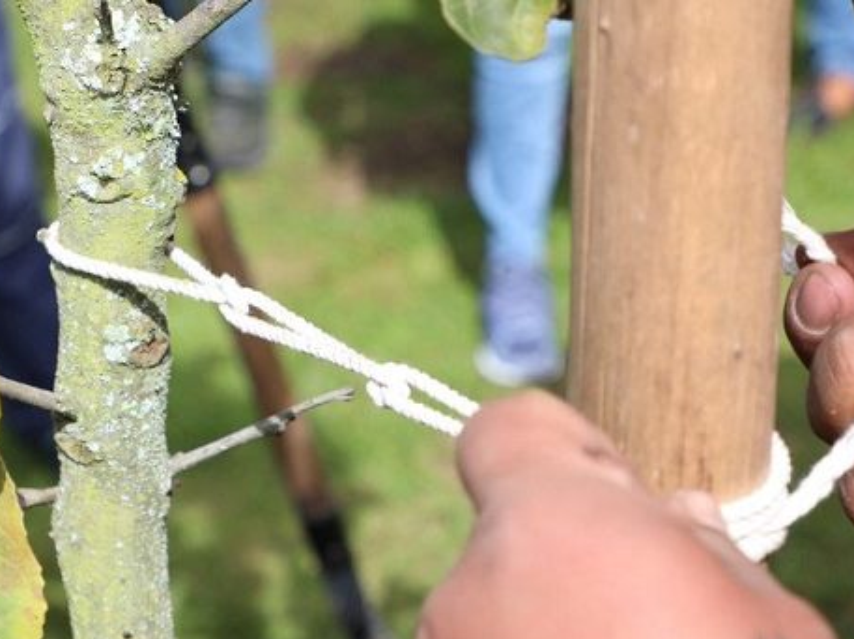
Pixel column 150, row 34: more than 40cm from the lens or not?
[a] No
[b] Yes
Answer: b
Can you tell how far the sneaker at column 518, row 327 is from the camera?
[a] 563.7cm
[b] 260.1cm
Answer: b
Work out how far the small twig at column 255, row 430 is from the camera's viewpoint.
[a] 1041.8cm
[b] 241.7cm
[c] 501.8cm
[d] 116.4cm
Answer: d
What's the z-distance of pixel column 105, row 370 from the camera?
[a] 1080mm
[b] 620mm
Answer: a
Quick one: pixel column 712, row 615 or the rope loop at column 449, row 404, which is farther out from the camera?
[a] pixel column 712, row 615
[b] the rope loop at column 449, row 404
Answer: b
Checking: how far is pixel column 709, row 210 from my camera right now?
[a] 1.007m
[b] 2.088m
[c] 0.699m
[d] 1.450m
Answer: a
